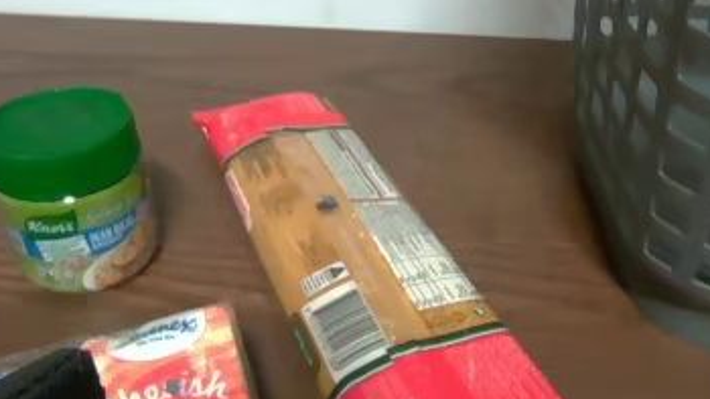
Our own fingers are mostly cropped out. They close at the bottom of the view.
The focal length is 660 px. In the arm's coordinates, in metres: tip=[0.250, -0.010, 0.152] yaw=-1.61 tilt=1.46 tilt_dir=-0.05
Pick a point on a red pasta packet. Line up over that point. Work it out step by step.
Red pasta packet: at (370, 294)
Going straight down, the gripper lands: below the picture
Offset right in the picture: about -0.012 m
Offset up in the picture: about 0.149 m
Picture right, in the arm's axes = (cos(yaw), sin(yaw)) = (cos(-1.61), sin(-1.61)) = (-0.039, -0.999)
Picture up, in the arm's axes = (-sin(yaw), cos(yaw)) = (0.999, -0.039)
Move = offset right * picture right + offset up * picture up = -0.012 * (-0.039, -0.999) + 0.149 * (0.999, -0.039) = (0.149, 0.006) m
Target = tip + move = (0.250, -0.010) + (0.149, 0.006) = (0.399, -0.004) m
Length of the move = sqrt(0.149^2 + 0.006^2) = 0.149 m
Already lined up (within 0.02 m)? 0.149 >= 0.02, so no
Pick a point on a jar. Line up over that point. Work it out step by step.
Jar: at (67, 185)
Going straight down, the gripper lands: below the picture
Offset right in the picture: about -0.146 m
Offset up in the picture: about 0.171 m
Picture right, in the arm's axes = (cos(yaw), sin(yaw)) = (cos(-1.61), sin(-1.61)) = (-0.039, -0.999)
Picture up, in the arm's axes = (-sin(yaw), cos(yaw)) = (0.999, -0.039)
Move = offset right * picture right + offset up * picture up = -0.146 * (-0.039, -0.999) + 0.171 * (0.999, -0.039) = (0.177, 0.139) m
Target = tip + move = (0.250, -0.010) + (0.177, 0.139) = (0.427, 0.129) m
Length of the move = sqrt(0.177^2 + 0.139^2) = 0.225 m
Already lined up (within 0.02 m)? 0.225 >= 0.02, so no
